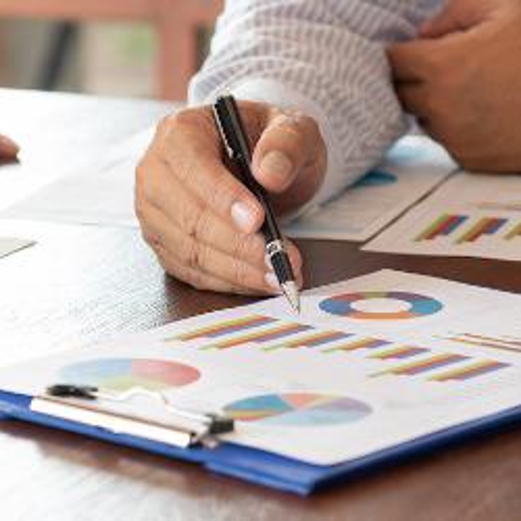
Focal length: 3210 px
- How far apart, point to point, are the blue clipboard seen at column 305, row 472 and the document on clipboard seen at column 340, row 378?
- Approx. 0.12 metres.
